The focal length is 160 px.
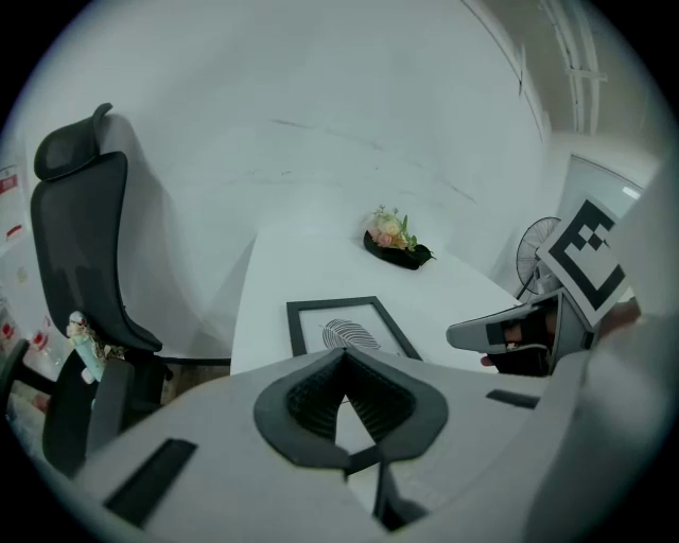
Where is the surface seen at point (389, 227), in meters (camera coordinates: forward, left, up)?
(0.476, -0.151, 0.132)

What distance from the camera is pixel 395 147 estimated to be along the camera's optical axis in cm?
44.2

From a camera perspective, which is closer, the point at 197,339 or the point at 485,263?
the point at 197,339

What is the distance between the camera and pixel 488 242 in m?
0.971

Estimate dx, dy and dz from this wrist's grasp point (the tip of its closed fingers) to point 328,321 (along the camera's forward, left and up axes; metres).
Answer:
(0.105, 0.026, -0.019)

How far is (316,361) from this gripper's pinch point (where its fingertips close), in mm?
32

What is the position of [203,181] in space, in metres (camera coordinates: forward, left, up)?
(0.319, 0.371, 0.237)

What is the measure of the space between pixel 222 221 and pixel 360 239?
0.452m

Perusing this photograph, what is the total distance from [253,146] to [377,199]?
414 mm

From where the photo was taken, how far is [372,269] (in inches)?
15.76

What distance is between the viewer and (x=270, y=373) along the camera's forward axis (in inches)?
2.75

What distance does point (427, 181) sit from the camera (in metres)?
0.548

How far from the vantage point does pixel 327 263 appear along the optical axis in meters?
0.375

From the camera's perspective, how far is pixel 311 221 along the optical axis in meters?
0.488

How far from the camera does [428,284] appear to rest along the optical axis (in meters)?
0.405

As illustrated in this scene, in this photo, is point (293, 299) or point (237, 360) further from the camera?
point (293, 299)

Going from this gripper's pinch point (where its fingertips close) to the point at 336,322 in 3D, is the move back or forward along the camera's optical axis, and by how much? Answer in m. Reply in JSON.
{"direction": "forward", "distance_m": 0.106}

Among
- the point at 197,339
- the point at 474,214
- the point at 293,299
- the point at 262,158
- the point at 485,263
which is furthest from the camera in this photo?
the point at 485,263

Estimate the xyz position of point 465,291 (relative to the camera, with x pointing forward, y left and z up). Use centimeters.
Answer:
(43.2, -39.3, -6.8)

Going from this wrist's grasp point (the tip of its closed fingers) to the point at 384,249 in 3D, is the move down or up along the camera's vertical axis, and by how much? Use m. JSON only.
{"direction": "up", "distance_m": 0.115}

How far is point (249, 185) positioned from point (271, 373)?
0.468 m

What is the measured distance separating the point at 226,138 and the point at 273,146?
127mm

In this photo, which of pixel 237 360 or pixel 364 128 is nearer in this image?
pixel 237 360

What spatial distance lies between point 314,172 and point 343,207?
141 mm

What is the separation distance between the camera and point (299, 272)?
0.319 m

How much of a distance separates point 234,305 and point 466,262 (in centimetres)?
136.5

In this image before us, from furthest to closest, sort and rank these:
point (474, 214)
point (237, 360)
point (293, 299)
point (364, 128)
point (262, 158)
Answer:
point (474, 214)
point (364, 128)
point (262, 158)
point (293, 299)
point (237, 360)
